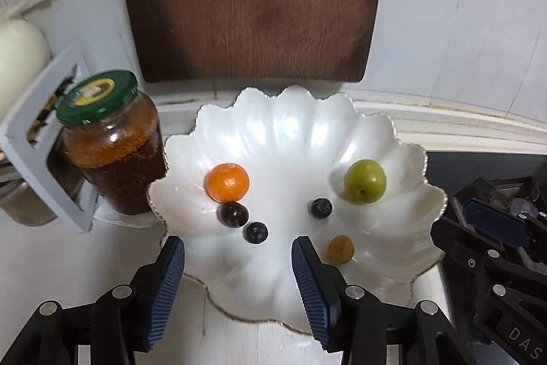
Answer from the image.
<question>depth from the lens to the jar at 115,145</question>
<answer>21.1 cm</answer>
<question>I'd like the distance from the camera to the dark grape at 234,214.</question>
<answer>25.3 cm</answer>
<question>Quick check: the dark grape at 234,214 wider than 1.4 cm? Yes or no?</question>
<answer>yes</answer>
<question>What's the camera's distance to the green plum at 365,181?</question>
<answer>24.8 cm</answer>
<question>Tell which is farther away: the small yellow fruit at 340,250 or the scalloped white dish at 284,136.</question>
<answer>the scalloped white dish</answer>
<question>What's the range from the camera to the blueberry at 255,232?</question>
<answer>24.9 cm</answer>
